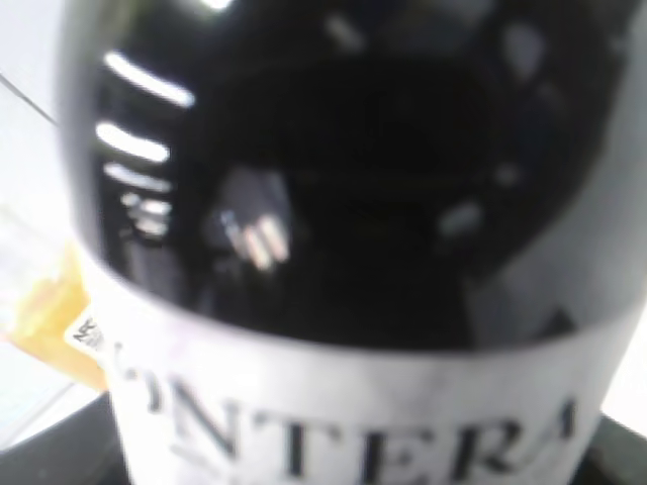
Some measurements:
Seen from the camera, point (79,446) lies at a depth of 7.0 cm.
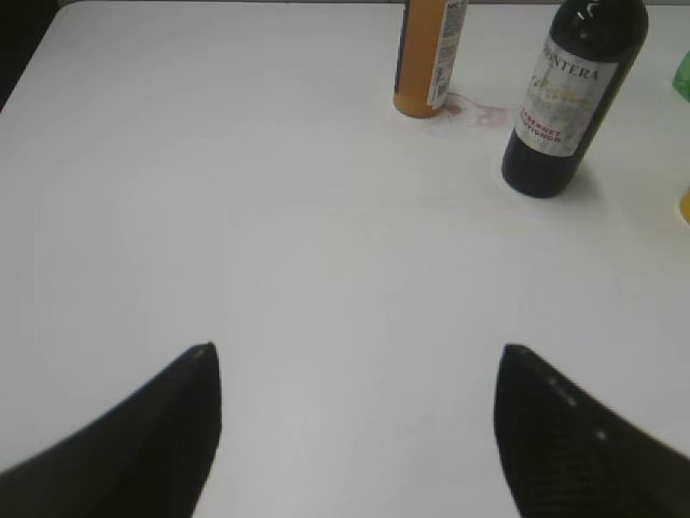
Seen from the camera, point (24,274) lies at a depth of 38.6 cm.
